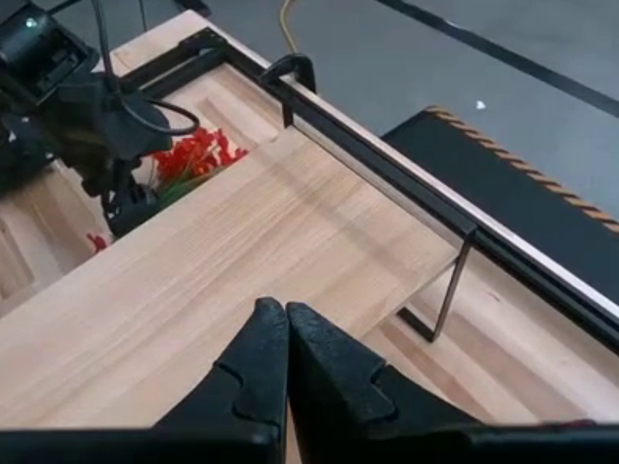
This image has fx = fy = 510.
How much further away from here is the surface at column 398, row 85 than the surface at column 422, row 402 in m? Roughly is fine.
The surface at column 398, row 85 is 2.1 m farther back.

The surface at column 229, row 22 vs the surface at column 364, row 79: is the first one nearer the camera?
No

In this picture, how far from the camera is the surface at column 30, row 259 in m? Roughly is fine.
Roughly 0.6 m.

I need the actual distance from the surface at column 398, row 85 to the surface at column 201, row 25, not the on-screen one. Measure in m. Roughly is fine.
Looks like 1.4 m.

